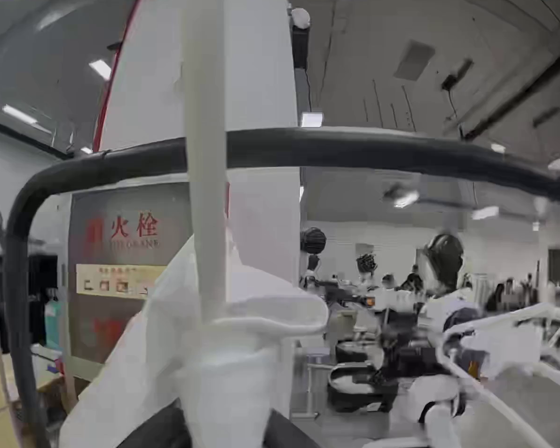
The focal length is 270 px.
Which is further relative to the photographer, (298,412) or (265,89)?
(298,412)

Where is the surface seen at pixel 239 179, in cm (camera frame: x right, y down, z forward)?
(-16.6, -19.0, 111.3)

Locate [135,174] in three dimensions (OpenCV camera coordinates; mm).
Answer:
(-89, -34, 151)

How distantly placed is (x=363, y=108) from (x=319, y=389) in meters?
4.718

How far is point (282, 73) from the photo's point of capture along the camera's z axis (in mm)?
1203

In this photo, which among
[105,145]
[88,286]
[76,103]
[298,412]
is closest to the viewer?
[88,286]

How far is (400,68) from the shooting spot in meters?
4.107

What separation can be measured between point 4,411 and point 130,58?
1.995 m

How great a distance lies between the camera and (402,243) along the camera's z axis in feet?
19.519

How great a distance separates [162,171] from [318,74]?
196.25 inches

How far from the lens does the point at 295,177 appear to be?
1.118 m

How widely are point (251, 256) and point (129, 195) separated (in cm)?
53.6

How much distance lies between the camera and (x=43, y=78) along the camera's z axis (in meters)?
3.195

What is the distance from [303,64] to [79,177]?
479.9 cm

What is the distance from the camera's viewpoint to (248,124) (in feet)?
3.786

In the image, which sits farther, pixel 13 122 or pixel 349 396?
pixel 13 122

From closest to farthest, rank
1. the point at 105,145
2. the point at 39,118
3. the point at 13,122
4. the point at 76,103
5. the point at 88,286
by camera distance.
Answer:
the point at 88,286, the point at 105,145, the point at 13,122, the point at 39,118, the point at 76,103

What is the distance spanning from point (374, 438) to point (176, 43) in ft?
10.268

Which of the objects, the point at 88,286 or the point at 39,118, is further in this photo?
the point at 39,118

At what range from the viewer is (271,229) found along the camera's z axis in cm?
108.1

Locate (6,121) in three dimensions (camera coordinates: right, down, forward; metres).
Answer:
(-4.978, -2.392, 3.049)

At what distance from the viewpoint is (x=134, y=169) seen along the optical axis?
14.9 cm

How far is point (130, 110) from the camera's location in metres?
1.193
